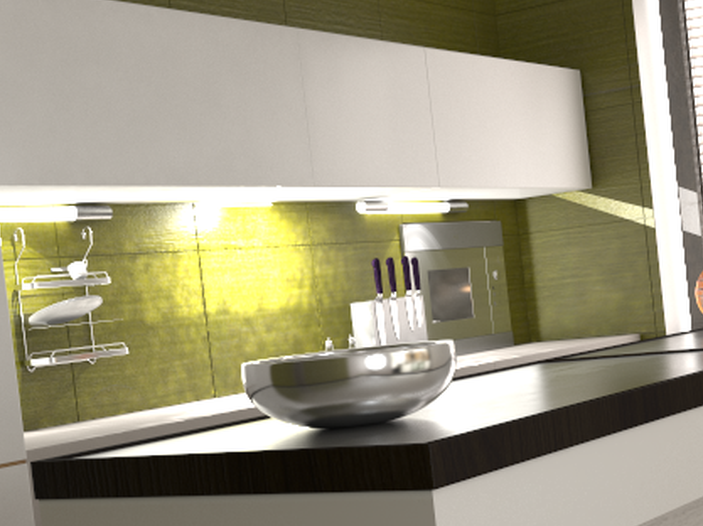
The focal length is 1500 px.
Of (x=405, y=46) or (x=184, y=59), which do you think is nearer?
(x=184, y=59)

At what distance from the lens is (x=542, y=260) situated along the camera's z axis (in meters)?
5.62

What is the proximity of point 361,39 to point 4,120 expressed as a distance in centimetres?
141

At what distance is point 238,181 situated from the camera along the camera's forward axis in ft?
12.6

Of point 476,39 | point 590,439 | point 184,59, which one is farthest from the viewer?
point 476,39

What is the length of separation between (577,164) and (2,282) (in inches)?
113

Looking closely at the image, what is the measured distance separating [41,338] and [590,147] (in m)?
2.52

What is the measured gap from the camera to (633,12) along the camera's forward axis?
5.37 m

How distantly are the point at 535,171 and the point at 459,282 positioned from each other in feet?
1.56

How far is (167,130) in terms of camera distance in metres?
3.63

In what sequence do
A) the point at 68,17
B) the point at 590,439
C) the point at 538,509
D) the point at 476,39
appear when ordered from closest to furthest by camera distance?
the point at 538,509, the point at 590,439, the point at 68,17, the point at 476,39

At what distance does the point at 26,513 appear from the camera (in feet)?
9.73

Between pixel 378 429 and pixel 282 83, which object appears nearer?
pixel 378 429

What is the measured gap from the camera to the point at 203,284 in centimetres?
418

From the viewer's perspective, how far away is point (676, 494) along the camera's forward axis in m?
2.26

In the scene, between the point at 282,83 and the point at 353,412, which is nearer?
the point at 353,412

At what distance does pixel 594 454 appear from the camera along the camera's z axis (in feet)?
6.71

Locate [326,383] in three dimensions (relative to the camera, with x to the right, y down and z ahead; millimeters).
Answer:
(-34, 163, 2018)

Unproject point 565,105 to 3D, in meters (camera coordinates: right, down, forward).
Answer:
(0.77, -0.56, 5.36)

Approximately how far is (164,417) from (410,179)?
4.16 feet

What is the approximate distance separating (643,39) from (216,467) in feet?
12.8

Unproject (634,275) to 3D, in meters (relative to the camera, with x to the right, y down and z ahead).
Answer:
(1.03, 0.05, 5.40)

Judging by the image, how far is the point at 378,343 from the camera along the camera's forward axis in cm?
458
